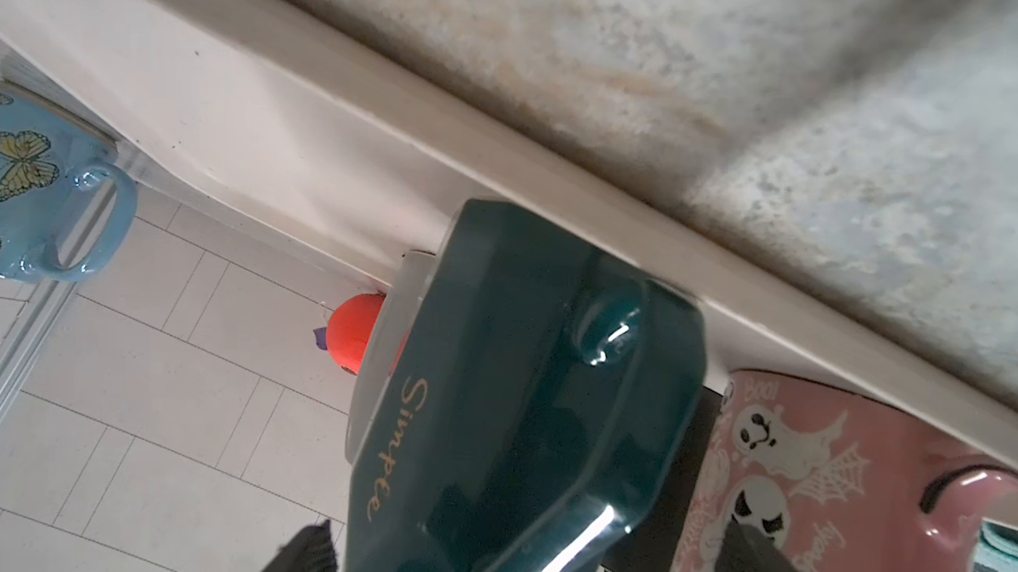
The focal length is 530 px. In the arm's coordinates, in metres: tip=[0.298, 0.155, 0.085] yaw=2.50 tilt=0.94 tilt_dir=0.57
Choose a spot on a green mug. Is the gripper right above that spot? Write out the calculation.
Green mug: pixel (515, 439)
Where the gripper would land: (642, 248)
Gap right in the image ≈ -0.008 m
Gap up in the image ≈ -0.026 m
Image right, in the arm's axes = (cos(yaw), sin(yaw)) = (cos(2.50), sin(2.50)) = (-0.801, 0.598)
Image up, in the arm's axes = (-sin(yaw), cos(yaw)) = (-0.598, -0.801)
Move = gap right × image right + gap up × image up = -0.008 × (-0.801, 0.598) + (-0.026) × (-0.598, -0.801) = (0.022, 0.016) m
Target = tip + move = (0.298, 0.155) + (0.022, 0.016) = (0.320, 0.171) m
Distance to move = √(0.022² + 0.016²) = 0.027 m
Lined up (within 0.02 m)? 0.027 ≥ 0.02, so no
